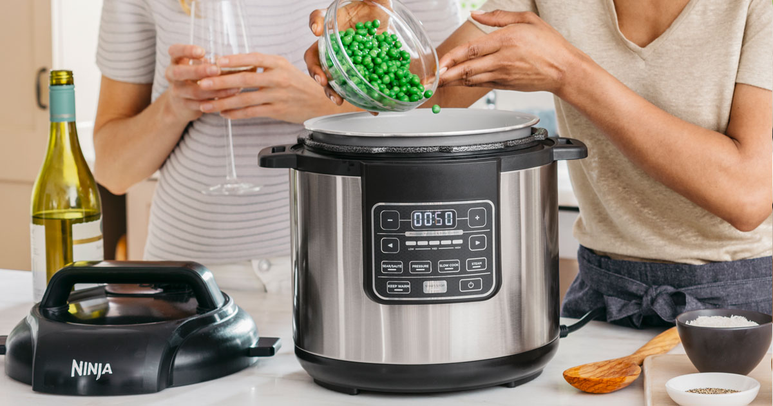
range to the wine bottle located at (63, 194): 156 cm
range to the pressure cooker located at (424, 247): 120 cm
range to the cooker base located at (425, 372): 122 cm
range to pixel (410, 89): 133 cm
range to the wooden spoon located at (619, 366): 127 cm
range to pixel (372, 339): 122 cm
